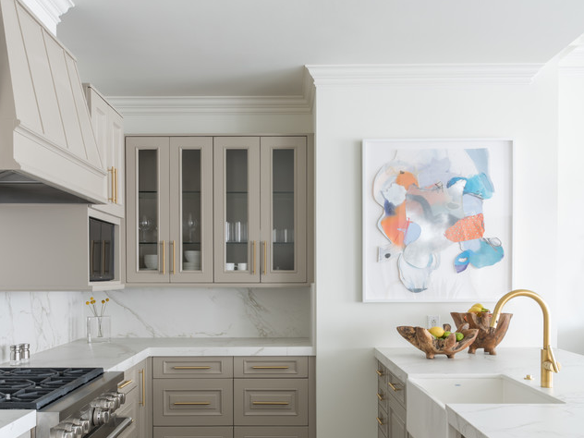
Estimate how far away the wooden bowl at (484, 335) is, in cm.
310.5
